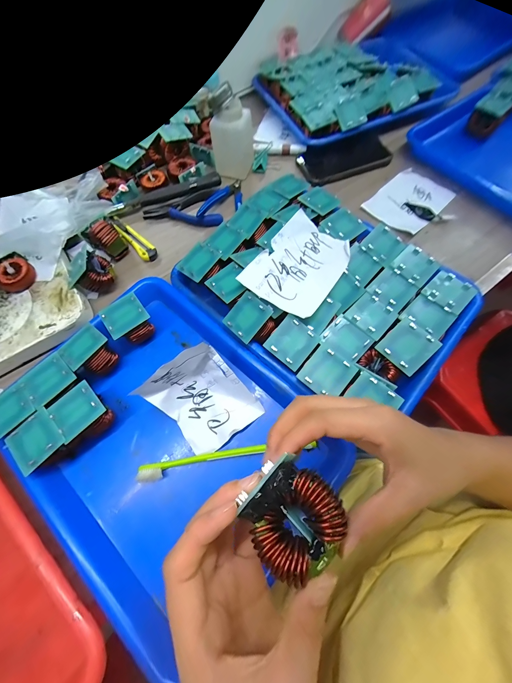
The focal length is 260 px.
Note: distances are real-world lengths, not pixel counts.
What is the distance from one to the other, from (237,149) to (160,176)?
13.9cm

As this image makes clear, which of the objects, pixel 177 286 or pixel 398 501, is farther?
pixel 177 286

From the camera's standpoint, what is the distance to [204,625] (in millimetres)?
119

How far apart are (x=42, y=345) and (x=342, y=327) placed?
0.364 m

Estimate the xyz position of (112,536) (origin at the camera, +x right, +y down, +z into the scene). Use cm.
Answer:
(-14.4, 19.5, 26.0)

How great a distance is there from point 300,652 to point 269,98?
0.739 m

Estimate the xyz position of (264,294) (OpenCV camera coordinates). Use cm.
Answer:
(0.9, -5.2, 29.0)

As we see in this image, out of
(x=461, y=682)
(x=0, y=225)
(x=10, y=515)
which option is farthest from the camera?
(x=0, y=225)

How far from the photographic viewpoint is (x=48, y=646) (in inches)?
8.98

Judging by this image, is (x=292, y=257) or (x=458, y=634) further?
(x=292, y=257)

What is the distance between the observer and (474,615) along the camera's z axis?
0.148m

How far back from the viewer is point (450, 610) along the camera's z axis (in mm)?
154

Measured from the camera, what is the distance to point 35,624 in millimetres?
237

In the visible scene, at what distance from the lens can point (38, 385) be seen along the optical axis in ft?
0.914

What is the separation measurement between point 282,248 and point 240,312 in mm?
96

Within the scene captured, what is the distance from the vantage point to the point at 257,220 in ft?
1.142

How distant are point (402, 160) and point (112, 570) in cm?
71.2

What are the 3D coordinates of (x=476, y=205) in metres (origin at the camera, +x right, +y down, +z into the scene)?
(0.385, -0.237, 0.456)

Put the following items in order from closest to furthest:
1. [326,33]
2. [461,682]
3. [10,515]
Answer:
[461,682], [10,515], [326,33]

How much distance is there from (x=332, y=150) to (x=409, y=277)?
0.339m

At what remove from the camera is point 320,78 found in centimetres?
48.7

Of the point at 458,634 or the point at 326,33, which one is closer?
the point at 458,634

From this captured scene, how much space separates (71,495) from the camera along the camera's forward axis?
0.272 m
